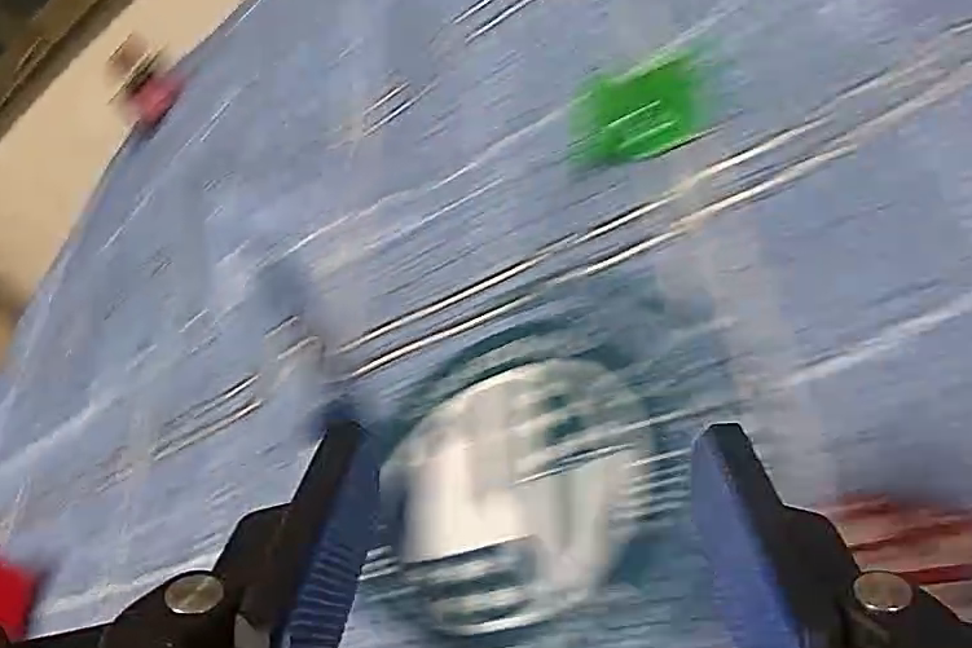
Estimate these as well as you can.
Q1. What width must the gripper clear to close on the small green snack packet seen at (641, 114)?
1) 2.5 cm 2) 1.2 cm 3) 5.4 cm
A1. 3)

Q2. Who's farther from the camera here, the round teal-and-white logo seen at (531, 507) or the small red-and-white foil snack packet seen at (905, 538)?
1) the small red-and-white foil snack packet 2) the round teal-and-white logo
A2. 2)

